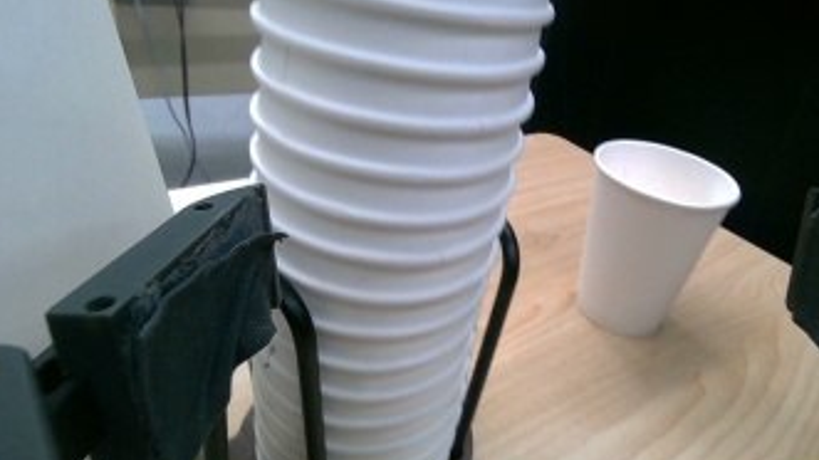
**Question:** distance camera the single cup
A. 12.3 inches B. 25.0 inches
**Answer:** A.

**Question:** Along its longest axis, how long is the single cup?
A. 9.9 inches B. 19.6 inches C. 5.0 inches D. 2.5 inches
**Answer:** C.

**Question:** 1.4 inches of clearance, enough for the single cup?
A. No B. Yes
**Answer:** A.

